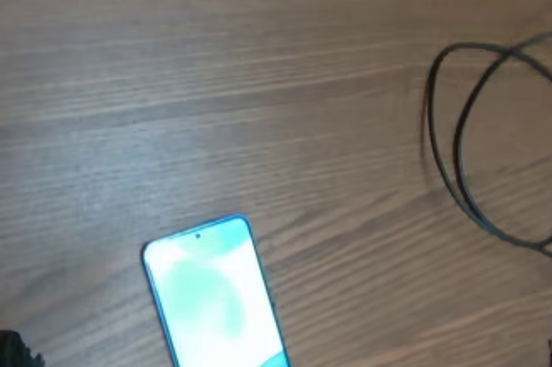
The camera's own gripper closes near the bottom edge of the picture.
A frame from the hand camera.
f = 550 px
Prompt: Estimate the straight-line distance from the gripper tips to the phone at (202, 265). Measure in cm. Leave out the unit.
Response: 28.1

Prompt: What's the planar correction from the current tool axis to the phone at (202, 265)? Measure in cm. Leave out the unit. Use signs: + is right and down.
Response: [-6.2, 14.9]

